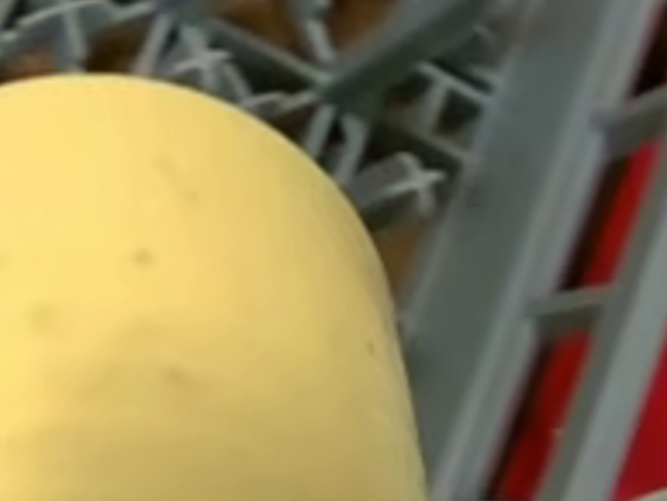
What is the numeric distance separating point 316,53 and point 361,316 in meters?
0.240

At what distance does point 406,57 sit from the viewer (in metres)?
0.294

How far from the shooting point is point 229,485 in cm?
7.6

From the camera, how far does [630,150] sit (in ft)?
0.974

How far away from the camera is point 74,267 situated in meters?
0.084

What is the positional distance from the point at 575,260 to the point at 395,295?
5.8cm

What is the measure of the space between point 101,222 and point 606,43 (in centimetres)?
25.2

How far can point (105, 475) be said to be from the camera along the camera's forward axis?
7.3 centimetres

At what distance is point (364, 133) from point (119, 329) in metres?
0.257

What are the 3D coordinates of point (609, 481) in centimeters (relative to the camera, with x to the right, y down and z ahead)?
(5.5, 4.8, 24.2)

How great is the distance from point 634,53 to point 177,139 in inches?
9.18

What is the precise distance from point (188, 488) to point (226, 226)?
0.026m

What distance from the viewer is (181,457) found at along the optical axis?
0.076 meters

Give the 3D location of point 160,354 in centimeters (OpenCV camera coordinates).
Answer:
(-1.3, 0.7, 8.1)

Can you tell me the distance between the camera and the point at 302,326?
0.298 feet

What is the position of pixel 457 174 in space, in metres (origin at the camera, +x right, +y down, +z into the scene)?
(0.034, -0.021, 0.346)

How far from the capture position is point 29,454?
7.3cm

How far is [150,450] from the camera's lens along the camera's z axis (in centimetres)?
7.5
